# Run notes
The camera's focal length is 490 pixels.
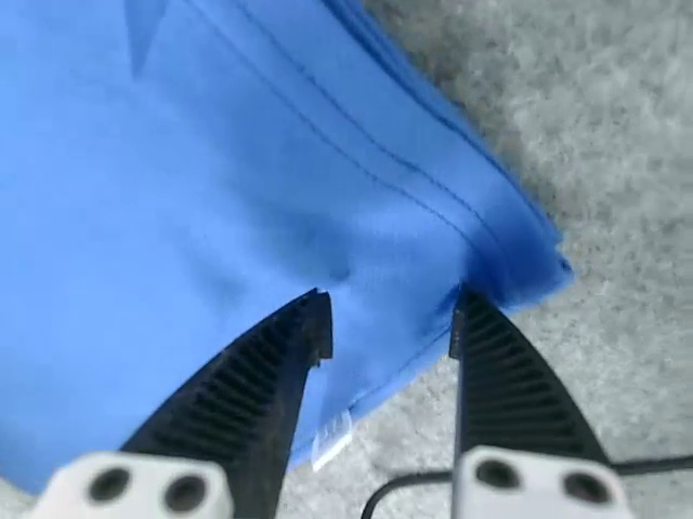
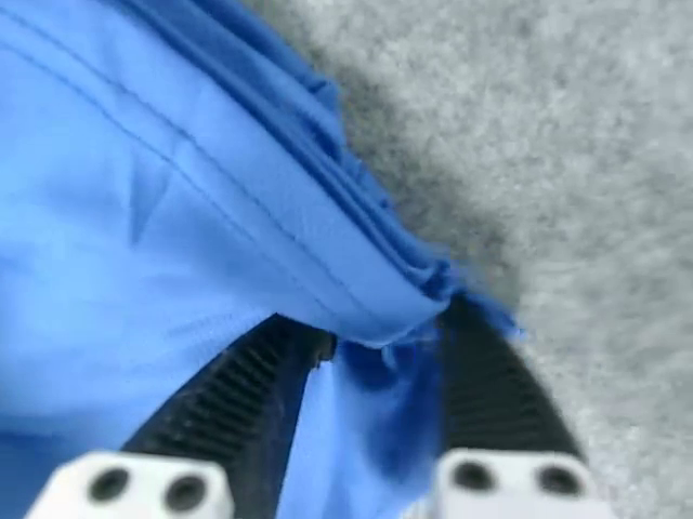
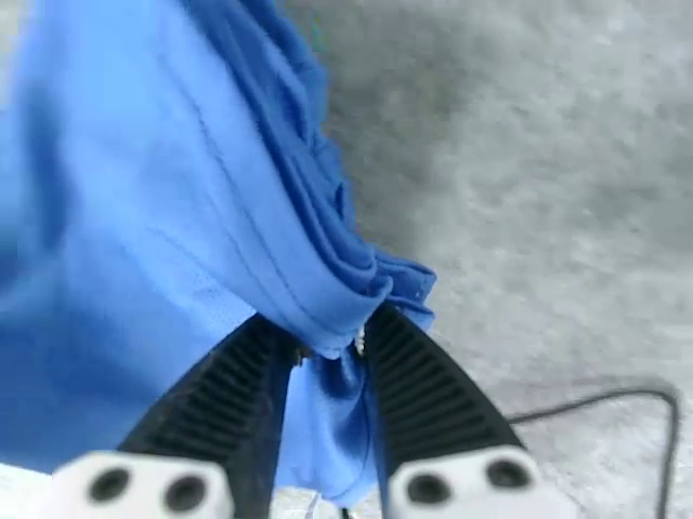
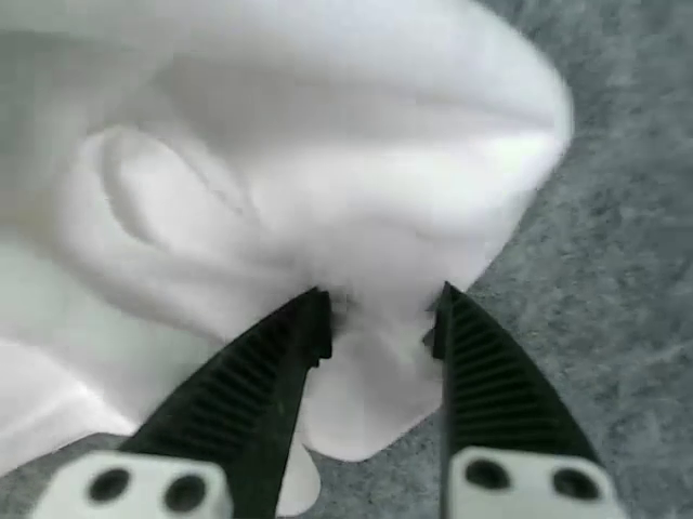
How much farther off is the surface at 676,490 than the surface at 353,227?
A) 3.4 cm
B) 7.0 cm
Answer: A
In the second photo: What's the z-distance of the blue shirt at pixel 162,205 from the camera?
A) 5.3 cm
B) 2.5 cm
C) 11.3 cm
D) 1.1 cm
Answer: C
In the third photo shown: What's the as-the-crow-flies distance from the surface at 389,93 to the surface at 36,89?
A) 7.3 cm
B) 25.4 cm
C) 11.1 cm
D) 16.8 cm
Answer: C
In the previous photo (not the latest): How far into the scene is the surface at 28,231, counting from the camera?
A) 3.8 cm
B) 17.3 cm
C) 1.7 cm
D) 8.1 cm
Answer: B
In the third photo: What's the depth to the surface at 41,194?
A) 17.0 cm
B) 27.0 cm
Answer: A
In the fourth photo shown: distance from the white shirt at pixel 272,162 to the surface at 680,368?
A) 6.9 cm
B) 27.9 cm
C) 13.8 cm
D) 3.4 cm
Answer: C
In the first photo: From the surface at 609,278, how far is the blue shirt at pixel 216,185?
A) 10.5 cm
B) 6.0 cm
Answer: A
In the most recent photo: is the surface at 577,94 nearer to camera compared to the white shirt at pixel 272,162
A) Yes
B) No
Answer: A
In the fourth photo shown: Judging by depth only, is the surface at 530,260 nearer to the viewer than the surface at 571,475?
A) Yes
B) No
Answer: B
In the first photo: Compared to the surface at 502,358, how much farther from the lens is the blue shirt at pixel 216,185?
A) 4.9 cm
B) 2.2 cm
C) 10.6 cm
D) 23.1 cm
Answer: B
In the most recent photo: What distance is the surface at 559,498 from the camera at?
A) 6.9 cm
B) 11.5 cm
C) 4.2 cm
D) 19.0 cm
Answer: A
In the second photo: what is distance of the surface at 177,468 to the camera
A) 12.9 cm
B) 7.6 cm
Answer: B
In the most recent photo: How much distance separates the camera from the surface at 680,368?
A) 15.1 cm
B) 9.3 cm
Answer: A
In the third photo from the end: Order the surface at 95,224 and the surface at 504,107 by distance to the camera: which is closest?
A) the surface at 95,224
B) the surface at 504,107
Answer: B
